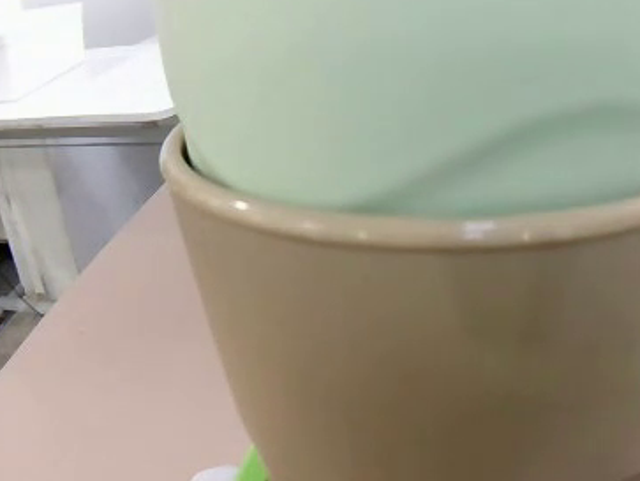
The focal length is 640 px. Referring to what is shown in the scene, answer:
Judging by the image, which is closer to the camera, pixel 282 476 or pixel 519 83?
pixel 519 83

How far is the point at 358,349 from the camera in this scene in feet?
0.23

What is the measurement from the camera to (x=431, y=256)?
2.37 inches

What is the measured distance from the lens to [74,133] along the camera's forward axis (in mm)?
1172

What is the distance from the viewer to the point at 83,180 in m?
2.18

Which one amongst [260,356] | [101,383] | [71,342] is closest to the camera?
[260,356]

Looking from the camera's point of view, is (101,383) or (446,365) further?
(101,383)

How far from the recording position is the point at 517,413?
0.07 metres

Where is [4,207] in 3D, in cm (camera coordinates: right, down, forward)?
(-113.7, -10.7, 211.0)

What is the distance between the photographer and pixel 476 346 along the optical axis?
2.55 inches

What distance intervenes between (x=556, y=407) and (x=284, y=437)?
0.119 feet

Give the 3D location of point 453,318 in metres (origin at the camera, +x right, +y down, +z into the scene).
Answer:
(0.013, 0.008, 0.063)

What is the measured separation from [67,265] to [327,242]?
2291mm

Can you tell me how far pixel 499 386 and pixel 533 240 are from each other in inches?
0.73

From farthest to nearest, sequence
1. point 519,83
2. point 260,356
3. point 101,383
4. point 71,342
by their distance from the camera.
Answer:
point 71,342, point 101,383, point 260,356, point 519,83

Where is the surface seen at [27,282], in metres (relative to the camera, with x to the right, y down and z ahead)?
(-1.109, 0.166, 2.250)

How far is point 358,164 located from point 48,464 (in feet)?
1.24

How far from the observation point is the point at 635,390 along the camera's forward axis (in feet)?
0.23

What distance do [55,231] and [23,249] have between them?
19.0cm

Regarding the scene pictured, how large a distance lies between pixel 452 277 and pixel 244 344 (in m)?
0.03

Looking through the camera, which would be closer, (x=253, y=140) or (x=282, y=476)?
(x=253, y=140)

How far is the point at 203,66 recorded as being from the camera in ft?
0.22

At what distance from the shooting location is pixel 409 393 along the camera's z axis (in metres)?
0.07
